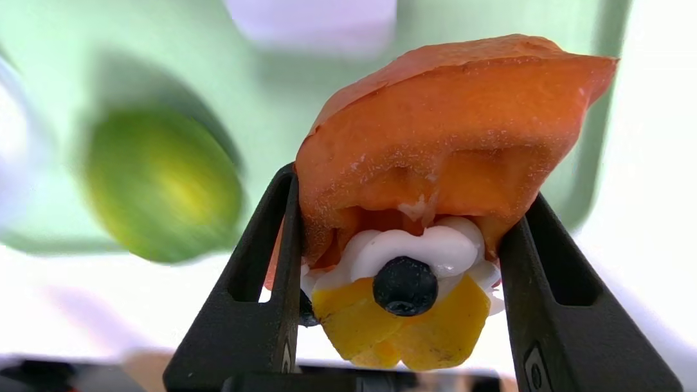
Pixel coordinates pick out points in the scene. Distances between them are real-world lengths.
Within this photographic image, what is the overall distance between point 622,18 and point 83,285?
38.9cm

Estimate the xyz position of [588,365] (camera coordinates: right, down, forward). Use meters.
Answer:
(0.041, 0.029, 0.070)

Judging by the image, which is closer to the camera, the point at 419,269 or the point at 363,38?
the point at 419,269

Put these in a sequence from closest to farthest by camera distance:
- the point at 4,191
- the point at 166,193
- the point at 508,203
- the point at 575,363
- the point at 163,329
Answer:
the point at 575,363
the point at 508,203
the point at 166,193
the point at 4,191
the point at 163,329

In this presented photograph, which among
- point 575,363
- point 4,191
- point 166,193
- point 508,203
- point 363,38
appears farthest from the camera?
point 4,191

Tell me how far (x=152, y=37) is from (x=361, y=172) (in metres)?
0.150

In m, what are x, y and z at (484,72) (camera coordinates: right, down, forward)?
(0.028, -0.025, 0.084)

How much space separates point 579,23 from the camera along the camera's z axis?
0.503 feet

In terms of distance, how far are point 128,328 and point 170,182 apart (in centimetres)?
25.5

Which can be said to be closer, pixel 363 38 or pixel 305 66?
pixel 363 38

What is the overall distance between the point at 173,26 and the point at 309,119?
0.236ft

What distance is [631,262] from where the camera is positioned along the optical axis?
21.9cm

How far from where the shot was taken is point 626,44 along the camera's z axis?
0.512ft

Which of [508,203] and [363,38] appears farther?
[363,38]

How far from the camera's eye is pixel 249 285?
95 millimetres

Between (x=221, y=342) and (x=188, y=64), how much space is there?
0.156 meters

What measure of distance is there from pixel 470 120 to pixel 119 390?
514mm

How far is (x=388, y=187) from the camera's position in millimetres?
96

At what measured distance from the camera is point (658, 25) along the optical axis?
0.150 meters

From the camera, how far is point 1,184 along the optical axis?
8.40 inches

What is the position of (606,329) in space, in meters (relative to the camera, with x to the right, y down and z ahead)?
(0.047, 0.025, 0.075)

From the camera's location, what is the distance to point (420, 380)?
33.2 cm

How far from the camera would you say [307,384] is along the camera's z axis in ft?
0.213
